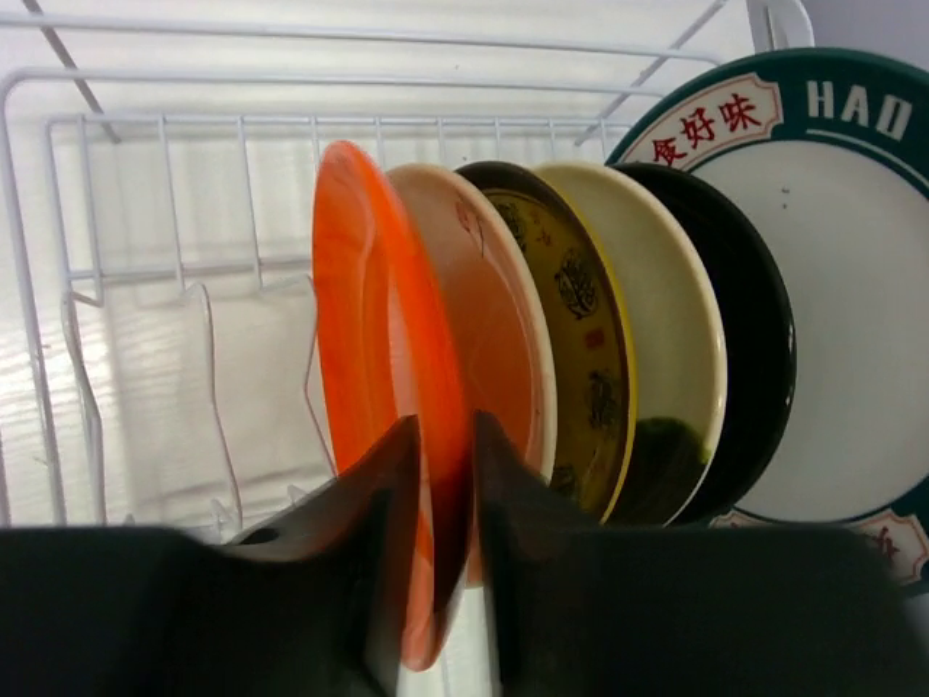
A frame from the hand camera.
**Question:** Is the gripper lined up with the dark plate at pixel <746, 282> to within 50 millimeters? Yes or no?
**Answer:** No.

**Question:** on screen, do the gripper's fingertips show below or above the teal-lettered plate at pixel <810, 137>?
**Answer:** Below.

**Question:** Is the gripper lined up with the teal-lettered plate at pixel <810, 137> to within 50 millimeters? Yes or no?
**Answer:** No.

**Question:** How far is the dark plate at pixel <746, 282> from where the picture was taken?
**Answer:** Around 188 millimeters.

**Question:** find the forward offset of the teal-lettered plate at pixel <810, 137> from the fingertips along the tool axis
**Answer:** Around 102 millimeters.

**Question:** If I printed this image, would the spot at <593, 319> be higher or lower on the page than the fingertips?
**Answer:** Higher.

